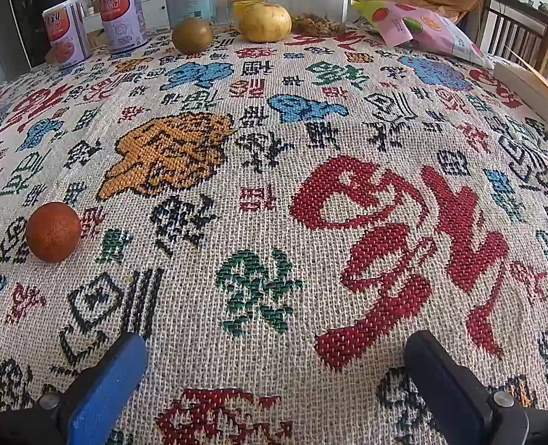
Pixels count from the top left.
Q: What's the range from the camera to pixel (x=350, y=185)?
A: Estimated at 16.4 centimetres.
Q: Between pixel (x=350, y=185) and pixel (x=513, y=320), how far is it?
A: Looks like 11.2 centimetres.
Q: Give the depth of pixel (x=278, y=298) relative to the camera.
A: Somewhere near 12.1 centimetres.
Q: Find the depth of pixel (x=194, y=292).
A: That's 12.2 centimetres.
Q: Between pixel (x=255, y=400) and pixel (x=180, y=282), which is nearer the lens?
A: The nearer one is pixel (x=255, y=400).
